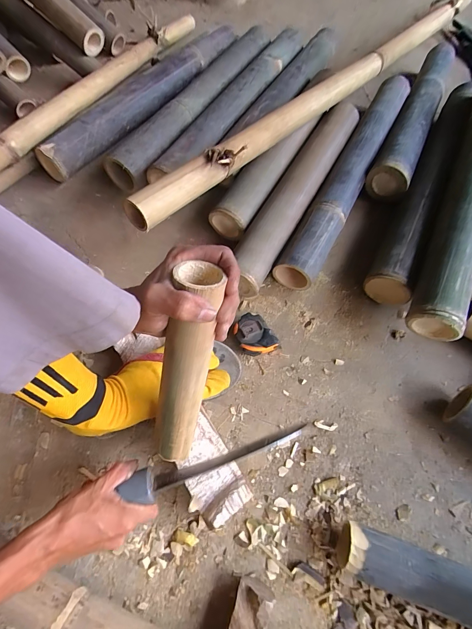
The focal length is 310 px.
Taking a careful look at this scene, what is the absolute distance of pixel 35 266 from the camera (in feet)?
0.56

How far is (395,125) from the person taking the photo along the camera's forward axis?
0.61m

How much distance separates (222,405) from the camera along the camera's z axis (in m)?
0.48

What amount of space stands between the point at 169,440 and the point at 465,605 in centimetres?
37.0

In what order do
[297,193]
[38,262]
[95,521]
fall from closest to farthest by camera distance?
[38,262], [95,521], [297,193]

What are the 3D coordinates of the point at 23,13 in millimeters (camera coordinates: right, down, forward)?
(-505, -717, 741)

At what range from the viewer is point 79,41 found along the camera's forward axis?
732mm

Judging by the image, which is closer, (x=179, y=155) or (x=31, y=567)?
(x=31, y=567)

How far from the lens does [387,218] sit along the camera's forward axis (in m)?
0.57

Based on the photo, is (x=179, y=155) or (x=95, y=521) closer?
(x=95, y=521)

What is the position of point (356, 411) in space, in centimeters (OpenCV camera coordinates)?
(18.6, 14.9, 47.8)

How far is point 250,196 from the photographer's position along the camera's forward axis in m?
0.56

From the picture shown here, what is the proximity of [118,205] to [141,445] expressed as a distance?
1.537 feet

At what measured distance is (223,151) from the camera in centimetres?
46.4

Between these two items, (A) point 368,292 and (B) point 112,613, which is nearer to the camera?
(B) point 112,613

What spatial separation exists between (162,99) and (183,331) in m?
0.69

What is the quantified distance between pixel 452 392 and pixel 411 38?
2.494 feet

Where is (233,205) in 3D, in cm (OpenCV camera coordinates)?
(-0.5, -19.3, 54.9)

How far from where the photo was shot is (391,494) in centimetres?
43.3

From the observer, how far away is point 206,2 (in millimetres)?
1142

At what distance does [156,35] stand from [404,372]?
1.02 m

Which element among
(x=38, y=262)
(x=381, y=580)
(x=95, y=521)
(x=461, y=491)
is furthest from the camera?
(x=461, y=491)

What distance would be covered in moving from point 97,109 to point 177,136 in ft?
0.66
